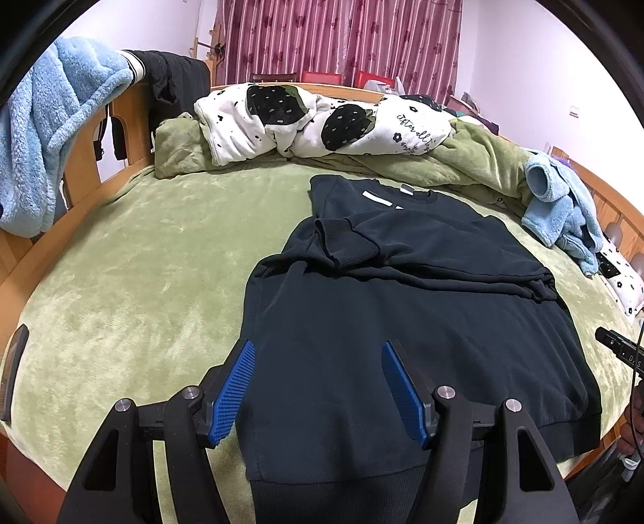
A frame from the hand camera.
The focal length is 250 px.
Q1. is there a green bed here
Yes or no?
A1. yes

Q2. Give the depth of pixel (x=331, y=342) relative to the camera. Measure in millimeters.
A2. Estimated at 223 mm.

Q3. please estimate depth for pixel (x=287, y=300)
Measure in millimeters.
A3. It's roughly 252 mm from the lens.

